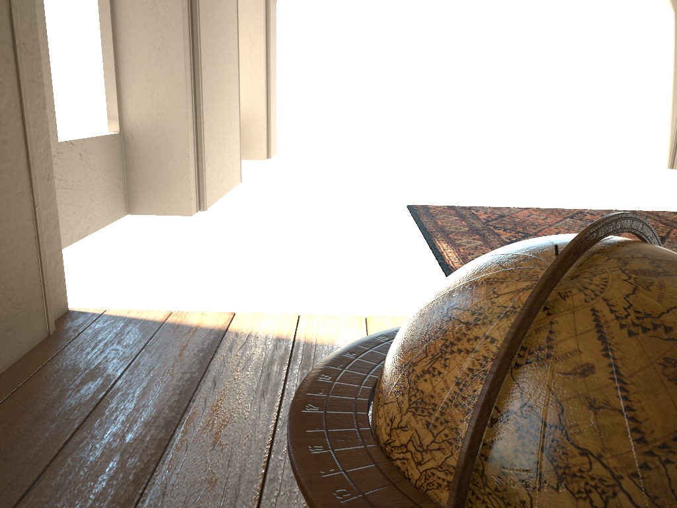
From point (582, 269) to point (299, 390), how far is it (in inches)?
27.3

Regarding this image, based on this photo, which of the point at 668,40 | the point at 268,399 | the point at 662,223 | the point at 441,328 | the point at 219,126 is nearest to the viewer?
the point at 441,328

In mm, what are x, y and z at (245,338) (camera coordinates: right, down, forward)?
(-659, 515, 4159)

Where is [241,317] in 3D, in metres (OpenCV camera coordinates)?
(-0.75, 0.40, 4.55)

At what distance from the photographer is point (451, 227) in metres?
7.89

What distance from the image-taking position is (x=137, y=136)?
26.3ft

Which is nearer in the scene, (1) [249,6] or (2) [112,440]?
(2) [112,440]

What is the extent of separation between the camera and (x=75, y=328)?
4260mm

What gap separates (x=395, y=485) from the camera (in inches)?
41.4

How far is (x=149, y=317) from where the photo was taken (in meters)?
4.51

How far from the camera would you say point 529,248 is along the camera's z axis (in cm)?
120

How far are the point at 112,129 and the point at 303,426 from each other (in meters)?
7.63

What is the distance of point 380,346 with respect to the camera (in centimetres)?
164

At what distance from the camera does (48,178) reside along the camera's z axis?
4.24m

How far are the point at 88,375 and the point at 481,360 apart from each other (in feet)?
10.3

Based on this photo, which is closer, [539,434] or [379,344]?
[539,434]

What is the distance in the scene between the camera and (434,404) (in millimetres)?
1052

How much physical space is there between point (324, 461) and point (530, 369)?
0.43 metres

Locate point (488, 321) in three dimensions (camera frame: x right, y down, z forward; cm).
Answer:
(27, 10, 106)

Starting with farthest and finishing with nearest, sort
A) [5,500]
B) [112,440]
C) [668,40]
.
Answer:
[668,40] > [112,440] > [5,500]

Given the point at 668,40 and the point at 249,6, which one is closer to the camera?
the point at 249,6

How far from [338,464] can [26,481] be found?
209cm

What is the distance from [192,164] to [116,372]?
16.9ft
